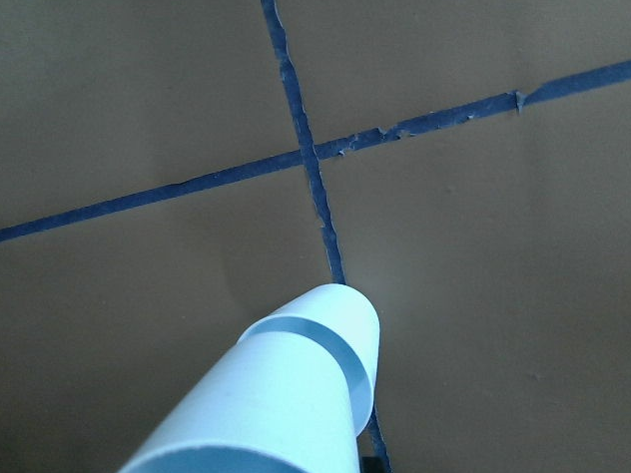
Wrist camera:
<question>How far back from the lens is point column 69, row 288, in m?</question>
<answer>around 0.377 m</answer>
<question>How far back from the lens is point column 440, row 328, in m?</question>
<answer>around 0.296 m</answer>
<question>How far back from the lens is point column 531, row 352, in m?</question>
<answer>around 0.283 m</answer>
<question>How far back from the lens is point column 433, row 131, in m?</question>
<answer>around 0.271 m</answer>
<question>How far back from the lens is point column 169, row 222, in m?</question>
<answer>around 0.336 m</answer>
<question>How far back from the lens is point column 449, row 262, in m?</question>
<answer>around 0.285 m</answer>
